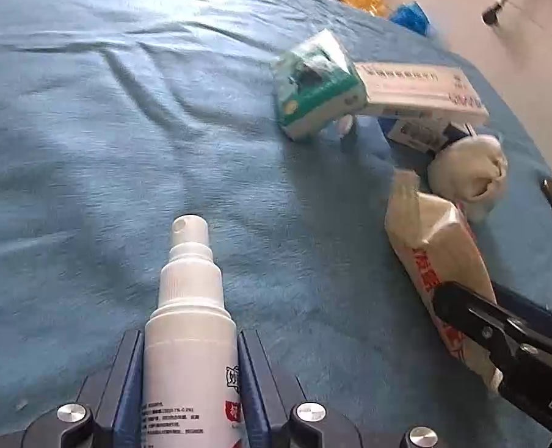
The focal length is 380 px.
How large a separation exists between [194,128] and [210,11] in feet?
0.61

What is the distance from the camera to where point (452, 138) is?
0.27 m

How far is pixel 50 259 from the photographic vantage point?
0.422 feet

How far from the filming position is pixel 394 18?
0.81m

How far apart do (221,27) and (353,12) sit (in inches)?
10.20

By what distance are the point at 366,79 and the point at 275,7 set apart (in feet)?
0.68

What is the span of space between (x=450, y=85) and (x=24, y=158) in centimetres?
27.6

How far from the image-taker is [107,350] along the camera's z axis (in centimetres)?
11.8

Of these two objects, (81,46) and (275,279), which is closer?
(275,279)

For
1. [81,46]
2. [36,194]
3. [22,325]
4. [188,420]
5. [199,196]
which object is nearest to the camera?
[188,420]

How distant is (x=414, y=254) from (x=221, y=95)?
15.1 centimetres

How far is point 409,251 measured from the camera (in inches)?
7.08

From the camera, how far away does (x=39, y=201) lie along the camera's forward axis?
0.464 ft

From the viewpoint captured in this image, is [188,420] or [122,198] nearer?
[188,420]

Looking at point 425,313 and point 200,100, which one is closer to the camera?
point 425,313

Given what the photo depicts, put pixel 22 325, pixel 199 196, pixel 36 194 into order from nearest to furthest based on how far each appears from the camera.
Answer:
pixel 22 325 → pixel 36 194 → pixel 199 196

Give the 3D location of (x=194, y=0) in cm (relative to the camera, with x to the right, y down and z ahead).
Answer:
(-6.9, -22.4, 32.2)

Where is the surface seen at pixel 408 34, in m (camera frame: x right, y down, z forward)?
(0.214, -0.283, 0.495)

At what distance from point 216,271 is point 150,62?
0.595 ft

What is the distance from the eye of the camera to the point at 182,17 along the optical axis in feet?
0.95

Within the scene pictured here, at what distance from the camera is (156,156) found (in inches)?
7.11

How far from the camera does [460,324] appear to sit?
15.5cm

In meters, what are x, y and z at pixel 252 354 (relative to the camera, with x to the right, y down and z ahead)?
(-0.006, 0.037, 0.102)
